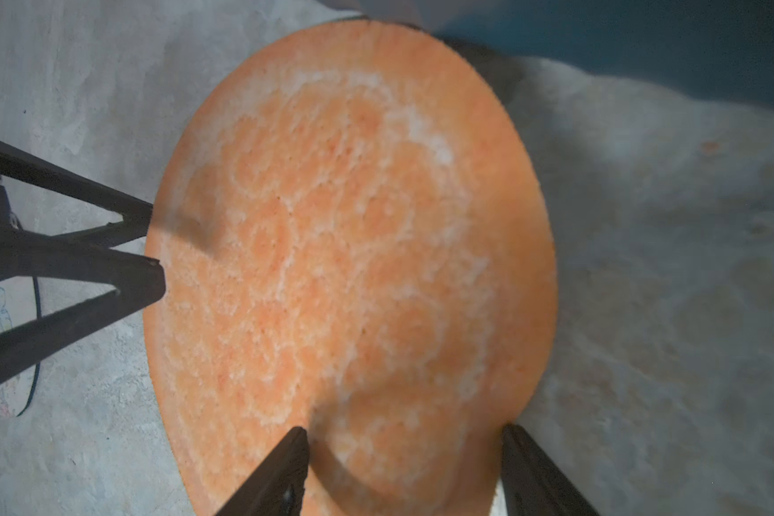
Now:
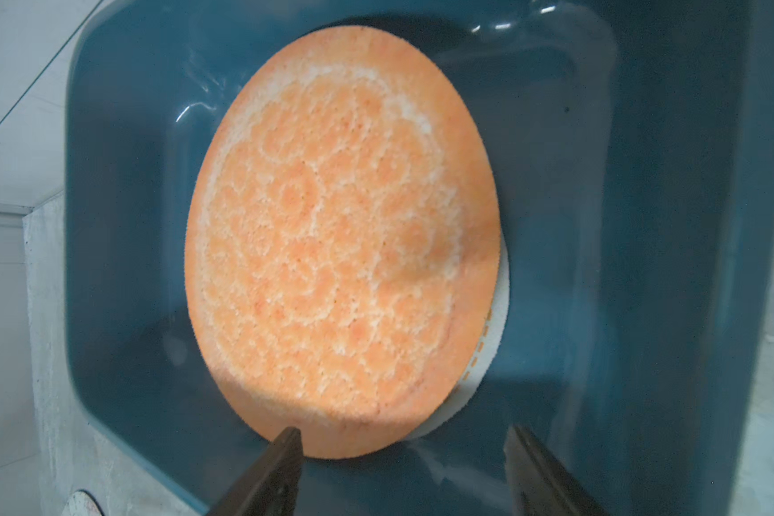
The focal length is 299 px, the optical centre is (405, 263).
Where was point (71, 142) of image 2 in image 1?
out of view
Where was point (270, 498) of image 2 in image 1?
on the gripper
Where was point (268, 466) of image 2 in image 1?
on the gripper
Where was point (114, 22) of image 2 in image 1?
out of view
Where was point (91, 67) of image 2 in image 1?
out of view
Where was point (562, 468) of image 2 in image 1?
on the gripper
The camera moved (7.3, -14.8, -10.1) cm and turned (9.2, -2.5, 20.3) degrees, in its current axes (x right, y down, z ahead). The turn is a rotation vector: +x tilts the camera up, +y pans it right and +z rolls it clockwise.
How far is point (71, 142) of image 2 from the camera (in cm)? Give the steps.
Same point in image 1: out of view, so can't triangulate
Depth by eye: about 21.5 cm
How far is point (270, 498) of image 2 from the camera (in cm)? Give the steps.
Same point in image 1: it moves with the camera, so can't triangulate
Depth by eye: about 7.2 cm
